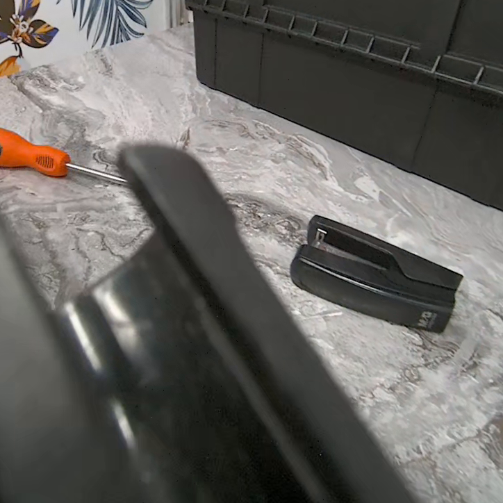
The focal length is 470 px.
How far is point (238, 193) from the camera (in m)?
0.428
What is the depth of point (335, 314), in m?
0.318
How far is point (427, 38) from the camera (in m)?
0.383
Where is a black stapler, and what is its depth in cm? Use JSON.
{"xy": [347, 266], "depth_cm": 31.4}
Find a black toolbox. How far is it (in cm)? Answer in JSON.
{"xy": [444, 44], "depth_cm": 37.5}
